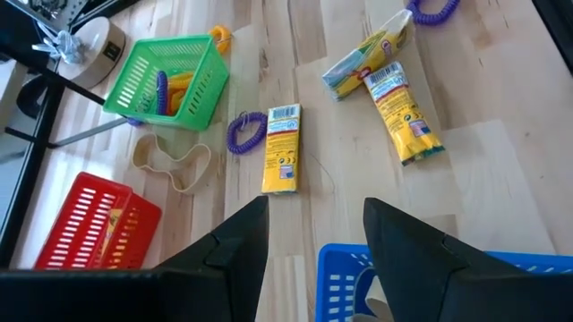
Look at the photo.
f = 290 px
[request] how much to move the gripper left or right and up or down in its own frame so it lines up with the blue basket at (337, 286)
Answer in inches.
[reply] 0.9 in right and 3.7 in down
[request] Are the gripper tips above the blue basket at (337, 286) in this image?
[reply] yes
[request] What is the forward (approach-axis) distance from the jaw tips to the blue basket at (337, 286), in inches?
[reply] 2.4 in
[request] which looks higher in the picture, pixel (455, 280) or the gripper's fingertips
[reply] the gripper's fingertips
